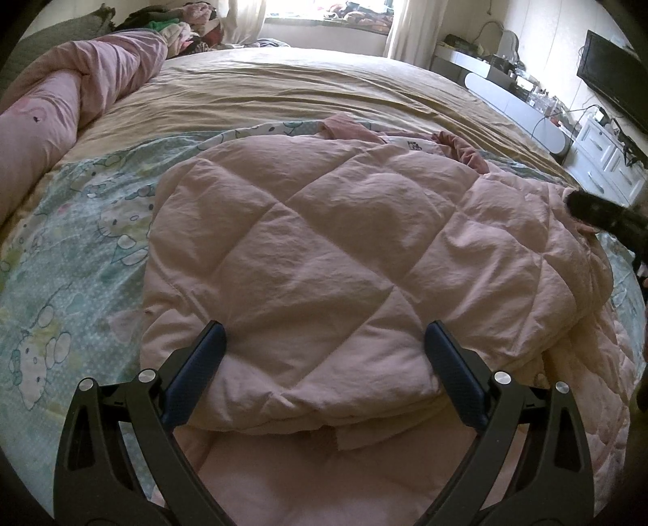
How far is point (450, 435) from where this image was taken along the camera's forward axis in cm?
9.9

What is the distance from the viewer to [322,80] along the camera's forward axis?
0.52 m

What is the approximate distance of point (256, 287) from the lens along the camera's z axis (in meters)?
0.11

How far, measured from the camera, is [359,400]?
82mm

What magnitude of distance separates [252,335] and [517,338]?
0.13 metres

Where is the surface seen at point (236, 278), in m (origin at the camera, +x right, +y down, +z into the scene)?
(-0.039, 0.009, 0.108)

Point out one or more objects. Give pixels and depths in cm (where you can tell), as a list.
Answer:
- pale pink quilted jacket [324,251]: 11.7 cm
- white dresser [607,162]
- cartoon-print sheet [81,243]
- wall television [615,76]

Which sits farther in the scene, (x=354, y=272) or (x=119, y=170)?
(x=119, y=170)

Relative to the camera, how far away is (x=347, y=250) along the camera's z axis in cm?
11.9

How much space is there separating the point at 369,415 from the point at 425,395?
25 millimetres

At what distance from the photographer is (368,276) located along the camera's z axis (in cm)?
11.2

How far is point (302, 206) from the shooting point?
0.13 metres

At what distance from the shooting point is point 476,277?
110 millimetres

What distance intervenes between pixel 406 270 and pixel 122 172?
366 millimetres

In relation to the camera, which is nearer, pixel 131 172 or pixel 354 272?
pixel 354 272

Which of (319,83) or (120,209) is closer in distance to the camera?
(120,209)

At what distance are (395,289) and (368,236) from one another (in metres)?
0.03

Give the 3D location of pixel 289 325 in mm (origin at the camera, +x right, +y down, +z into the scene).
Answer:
(-14, 28, 102)
